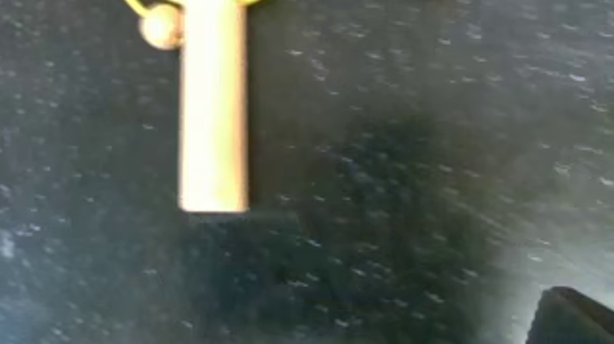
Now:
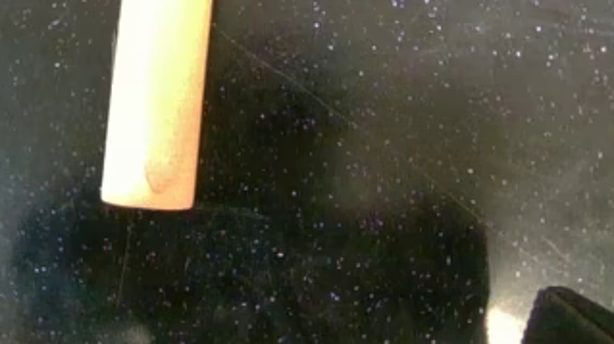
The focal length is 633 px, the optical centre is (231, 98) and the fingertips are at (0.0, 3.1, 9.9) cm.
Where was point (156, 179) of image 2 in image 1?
[216, 191]
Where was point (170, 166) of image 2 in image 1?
[224, 180]
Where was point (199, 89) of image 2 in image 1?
[241, 130]
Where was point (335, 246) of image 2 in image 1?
[355, 235]
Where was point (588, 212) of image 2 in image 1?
[542, 190]
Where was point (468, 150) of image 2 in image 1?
[443, 154]
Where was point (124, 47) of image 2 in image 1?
[187, 107]
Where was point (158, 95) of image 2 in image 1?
[212, 136]
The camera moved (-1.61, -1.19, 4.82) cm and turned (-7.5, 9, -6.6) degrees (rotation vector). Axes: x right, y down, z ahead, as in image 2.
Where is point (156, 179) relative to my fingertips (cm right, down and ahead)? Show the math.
Same point in image 1: (216, 191)
Lens distortion: small
Without the rotation = (216, 191) rotated by (7.5, -9, 6.6) degrees = (110, 100)
Shift in y = 100 - 179 = -79 px
Pixels from centre = 100 - 98 = 2 px
Depth = (focal length * move down - pixels from centre * move ahead) / shift = (633 * (-1.19) - 2 * 4.82) / (-79) = (-753.27 - 9.64) / (-79) = -762.91 / (-79) = 9.7 cm
Right of the camera = (x - centre x) * depth / focal length = (156 - 231) * 9.7 / 633 = -1.1 cm
Down from the camera = (y - centre y) * depth / focal length = (179 - 98) * 9.7 / 633 = 1.2 cm
Offset = (right, down, depth) - fingertips = (-1.1, 1.2, 9.7) - (0.0, 3.1, 9.9) = (-1.1, -1.9, -0.2) cm
Between the fingers? maybe
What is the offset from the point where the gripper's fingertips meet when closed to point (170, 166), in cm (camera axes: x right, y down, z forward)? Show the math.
Same point in image 1: (224, 180)
Lens distortion: small
Without the rotation = (224, 180) rotated by (7.5, -9, 6.6) degrees = (119, 90)
Shift in y = 90 - 166 = -76 px
Pixels from centre = 90 - 98 = -8 px
Depth = (focal length * move down - pixels from centre * move ahead) / shift = (633 * (-1.19) - (-8) * 4.82) / (-76) = (-753.27 - (-38.56)) / (-76) = -714.71 / (-76) = 9.4 cm
Right of the camera = (x - centre x) * depth / focal length = (170 - 231) * 9.4 / 633 = -0.9 cm
Down from the camera = (y - centre y) * depth / focal length = (166 - 98) * 9.4 / 633 = 1.0 cm
Offset = (right, down, depth) - fingertips = (-0.9, 1.0, 9.4) - (0.0, 3.1, 9.9) = (-0.9, -2.1, -0.5) cm
Between the fingers? no
